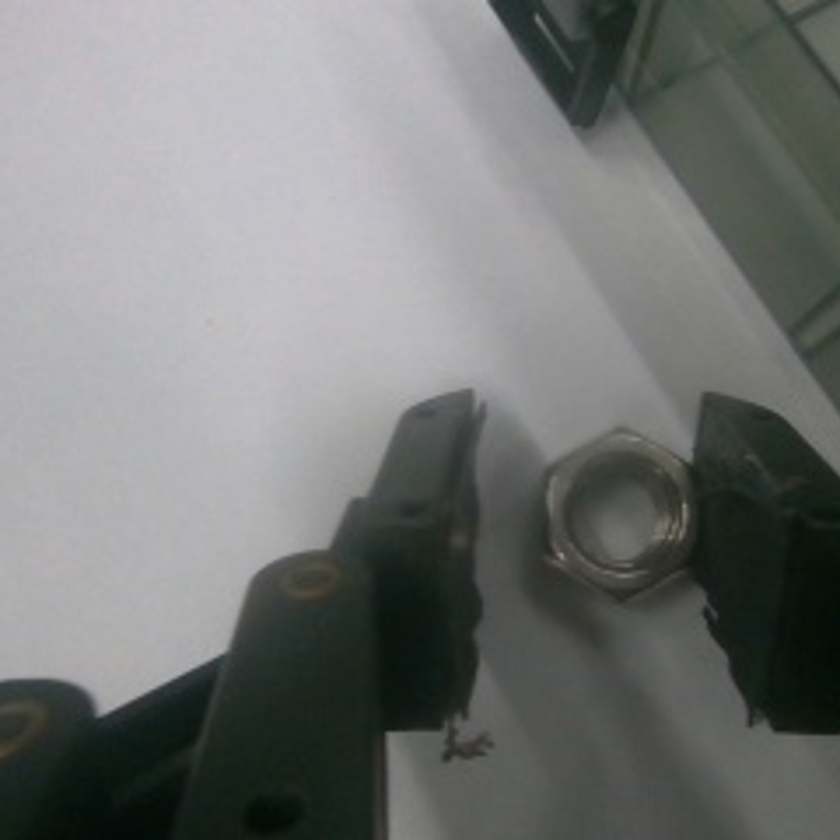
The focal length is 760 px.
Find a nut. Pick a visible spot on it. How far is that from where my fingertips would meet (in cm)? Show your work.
Where the fingertips would meet: at (570, 463), depth ≈ 11.2 cm
Nut: at (621, 498), depth ≈ 10.9 cm
Ahead = object depth − fingertip depth = 10.9 − 11.2 = -0.3 cm
Right of the fingertips ≈ 0.7 cm
Down from the fingertips ≈ 0.5 cm
Distance = √(ahead² + right² + down²) = √((-0.3)² + 0.7² + 0.5²) = 0.9 cm
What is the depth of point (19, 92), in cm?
12.4
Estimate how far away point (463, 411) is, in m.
0.092
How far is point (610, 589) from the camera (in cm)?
10.4
